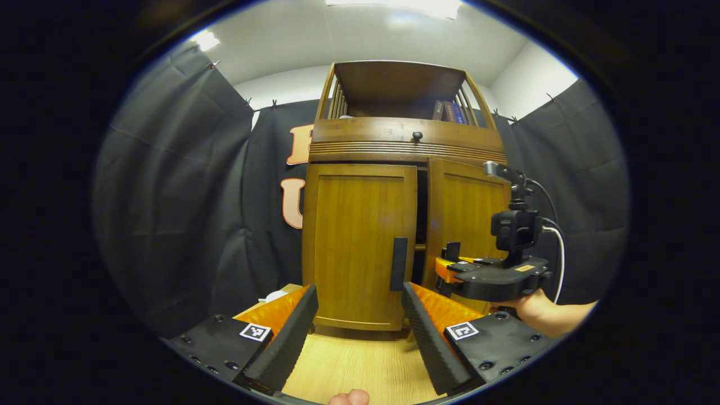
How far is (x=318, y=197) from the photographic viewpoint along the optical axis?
0.441 metres

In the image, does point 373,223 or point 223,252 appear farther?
point 223,252

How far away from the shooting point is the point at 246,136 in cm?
97.8

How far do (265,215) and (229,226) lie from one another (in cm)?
26.1

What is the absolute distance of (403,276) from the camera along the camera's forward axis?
370 mm

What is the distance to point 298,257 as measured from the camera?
1.027m

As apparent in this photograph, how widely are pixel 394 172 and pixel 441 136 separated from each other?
18.4cm

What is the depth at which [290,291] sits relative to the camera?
2.627 feet

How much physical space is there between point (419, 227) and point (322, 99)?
1.814ft

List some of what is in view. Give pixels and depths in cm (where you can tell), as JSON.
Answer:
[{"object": "shoe cabinet", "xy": [405, 152], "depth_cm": 42.5}, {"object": "bench", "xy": [360, 368]}]

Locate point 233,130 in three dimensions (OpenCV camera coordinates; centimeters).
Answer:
(-80.4, -55.4, 85.0)

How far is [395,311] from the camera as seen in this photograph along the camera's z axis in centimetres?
40.8

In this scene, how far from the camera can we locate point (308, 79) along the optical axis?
1.100 meters

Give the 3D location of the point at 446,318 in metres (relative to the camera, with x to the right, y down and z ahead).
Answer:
(0.053, 0.077, 0.079)

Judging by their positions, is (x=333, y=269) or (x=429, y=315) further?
(x=333, y=269)

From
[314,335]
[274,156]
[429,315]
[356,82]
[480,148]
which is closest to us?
[429,315]

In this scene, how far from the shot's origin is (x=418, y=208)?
0.422 m

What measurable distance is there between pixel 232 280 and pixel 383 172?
1065mm
